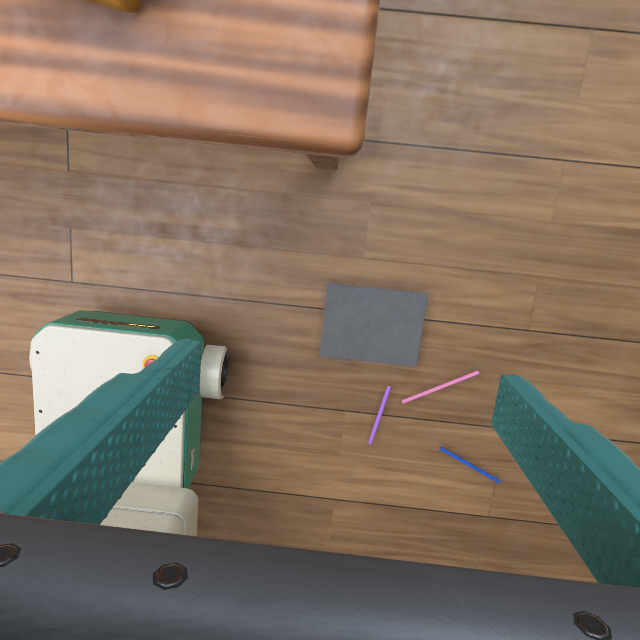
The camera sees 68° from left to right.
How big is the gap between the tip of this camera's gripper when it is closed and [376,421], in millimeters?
1125

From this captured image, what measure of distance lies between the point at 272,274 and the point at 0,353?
2.602 feet

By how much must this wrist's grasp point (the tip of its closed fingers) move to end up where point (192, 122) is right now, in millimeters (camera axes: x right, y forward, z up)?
(-127, 221, 206)

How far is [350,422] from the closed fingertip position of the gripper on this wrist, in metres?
1.133

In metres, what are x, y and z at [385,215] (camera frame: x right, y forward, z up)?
(0.162, 1.169, 0.259)

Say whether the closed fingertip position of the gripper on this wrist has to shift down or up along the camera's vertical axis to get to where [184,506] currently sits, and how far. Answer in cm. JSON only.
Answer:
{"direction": "down", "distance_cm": 39.3}

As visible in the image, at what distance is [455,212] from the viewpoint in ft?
3.804

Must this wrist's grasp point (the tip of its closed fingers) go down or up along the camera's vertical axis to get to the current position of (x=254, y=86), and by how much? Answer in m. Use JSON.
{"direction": "up", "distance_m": 0.234}

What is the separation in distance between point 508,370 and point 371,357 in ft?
1.199

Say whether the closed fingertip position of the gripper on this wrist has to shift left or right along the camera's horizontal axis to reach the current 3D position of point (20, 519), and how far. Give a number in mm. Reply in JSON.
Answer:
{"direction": "left", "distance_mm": 59}

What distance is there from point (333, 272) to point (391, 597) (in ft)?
3.786

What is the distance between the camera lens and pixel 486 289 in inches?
47.32

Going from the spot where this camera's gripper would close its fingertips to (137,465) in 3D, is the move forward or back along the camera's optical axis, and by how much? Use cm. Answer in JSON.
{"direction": "back", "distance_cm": 6.3}

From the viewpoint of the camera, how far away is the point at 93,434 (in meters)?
0.121

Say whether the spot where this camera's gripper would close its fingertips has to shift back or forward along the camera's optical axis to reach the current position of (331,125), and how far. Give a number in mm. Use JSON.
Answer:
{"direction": "forward", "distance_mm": 217}

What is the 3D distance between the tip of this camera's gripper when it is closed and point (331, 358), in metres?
1.061

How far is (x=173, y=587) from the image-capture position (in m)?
0.064

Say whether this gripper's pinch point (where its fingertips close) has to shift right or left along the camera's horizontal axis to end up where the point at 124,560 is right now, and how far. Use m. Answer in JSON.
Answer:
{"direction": "left", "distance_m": 0.040}

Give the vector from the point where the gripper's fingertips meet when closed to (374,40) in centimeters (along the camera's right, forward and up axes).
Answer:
(3.6, 20.8, 27.3)

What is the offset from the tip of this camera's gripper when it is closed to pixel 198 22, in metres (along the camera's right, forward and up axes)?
(-0.117, 0.201, 0.284)
